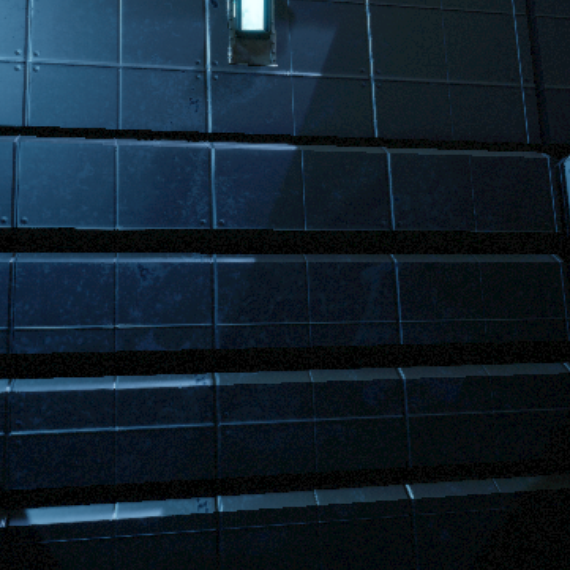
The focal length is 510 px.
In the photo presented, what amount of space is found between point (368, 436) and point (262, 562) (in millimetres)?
1226

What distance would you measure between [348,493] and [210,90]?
3.52 m

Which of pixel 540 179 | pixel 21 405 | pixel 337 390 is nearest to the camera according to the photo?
pixel 21 405

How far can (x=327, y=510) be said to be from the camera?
3862 mm

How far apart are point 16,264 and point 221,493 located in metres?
2.34

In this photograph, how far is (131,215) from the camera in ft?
12.6

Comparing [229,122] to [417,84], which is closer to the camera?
[229,122]

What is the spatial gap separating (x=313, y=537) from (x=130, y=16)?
4534 millimetres

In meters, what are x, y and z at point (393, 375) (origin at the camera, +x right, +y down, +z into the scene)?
(0.86, 0.73, 4.18)

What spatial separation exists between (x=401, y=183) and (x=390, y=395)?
5.80ft

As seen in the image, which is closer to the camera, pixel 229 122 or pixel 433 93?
pixel 229 122

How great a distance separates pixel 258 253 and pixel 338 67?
6.26 feet

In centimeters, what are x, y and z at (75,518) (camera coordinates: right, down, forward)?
(-150, 167, 345)

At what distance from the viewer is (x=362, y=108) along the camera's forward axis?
4.68 metres

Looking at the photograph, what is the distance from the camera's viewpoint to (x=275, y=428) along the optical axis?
12.7 ft

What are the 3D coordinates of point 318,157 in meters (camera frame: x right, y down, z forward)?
(0.26, -1.07, 4.28)

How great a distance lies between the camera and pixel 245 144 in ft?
13.8

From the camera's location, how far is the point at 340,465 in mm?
3937

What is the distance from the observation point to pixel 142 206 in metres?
3.88

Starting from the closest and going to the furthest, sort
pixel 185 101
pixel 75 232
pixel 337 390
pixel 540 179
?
pixel 75 232
pixel 337 390
pixel 185 101
pixel 540 179

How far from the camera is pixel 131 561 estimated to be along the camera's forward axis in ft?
11.4

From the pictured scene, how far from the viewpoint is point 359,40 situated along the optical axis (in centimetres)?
478

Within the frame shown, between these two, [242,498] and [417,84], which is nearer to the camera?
[242,498]
